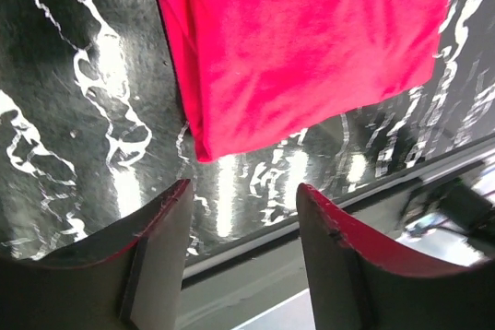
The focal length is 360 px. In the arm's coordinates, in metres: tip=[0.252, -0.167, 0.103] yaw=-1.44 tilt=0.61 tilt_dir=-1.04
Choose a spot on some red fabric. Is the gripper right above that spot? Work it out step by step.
Red fabric: at (301, 20)
Where the gripper would land: (161, 94)
Gap right in the picture ≈ 0.077 m
Gap up in the picture ≈ 0.039 m
Picture right, in the arm's axes = (cos(yaw), sin(yaw)) = (cos(-1.44), sin(-1.44)) = (0.130, -0.991)
Picture up, in the arm's axes = (-sin(yaw), cos(yaw)) = (0.991, 0.130)
Move = gap right × picture right + gap up × picture up = 0.077 × (0.130, -0.991) + 0.039 × (0.991, 0.130) = (0.049, -0.071) m
Goal = tip + move = (0.252, -0.167) + (0.049, -0.071) = (0.301, -0.238) m
Distance to move = √(0.049² + (-0.071)²) = 0.086 m
Lined up (within 0.02 m)? 0.086 ≥ 0.02, so no
